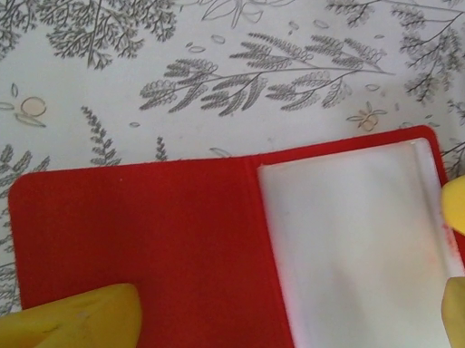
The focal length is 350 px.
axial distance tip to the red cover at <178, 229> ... 3.3 centimeters
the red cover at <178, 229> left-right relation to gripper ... left
